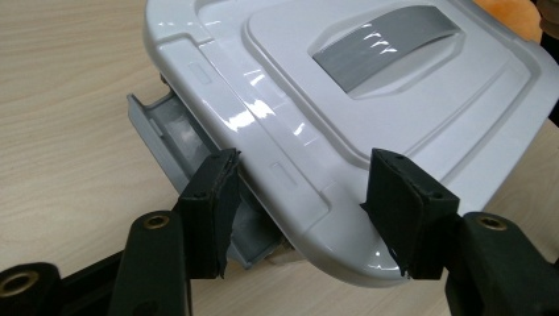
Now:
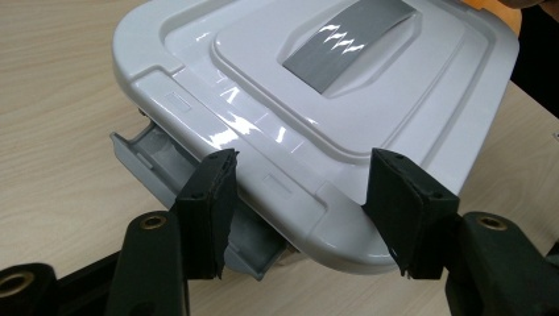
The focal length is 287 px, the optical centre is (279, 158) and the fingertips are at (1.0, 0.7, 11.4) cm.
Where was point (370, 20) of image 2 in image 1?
[411, 29]
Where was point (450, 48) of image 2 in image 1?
[490, 72]
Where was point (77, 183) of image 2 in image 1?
[96, 177]
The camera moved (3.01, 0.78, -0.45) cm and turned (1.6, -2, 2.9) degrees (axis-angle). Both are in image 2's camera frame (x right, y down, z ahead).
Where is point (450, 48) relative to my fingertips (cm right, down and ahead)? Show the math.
In image 1: (490, 72)
Lens distortion: small
Corrected for the turn = (490, 72) rotated by (-1.6, 2, -2.9) degrees = (499, 68)
Shift in x = 499 - 450 = 49 px
Pixels from centre = 499 - 279 = 220 px
Depth = (focal length * move right - pixels from centre * move ahead) / shift = (287 * 3.01 - 220 * (-0.45)) / 49 = (863.87 - (-99)) / 49 = 962.87 / 49 = 19.7 cm
Right of the camera ≈ 11.8 cm
Down from the camera ≈ -7.7 cm
From the fingertips = (right, down, depth) - fingertips = (11.8, -7.7, 19.7) - (1.0, 0.7, 11.4) = (10.8, -8.4, 8.3) cm
Between the fingers? no
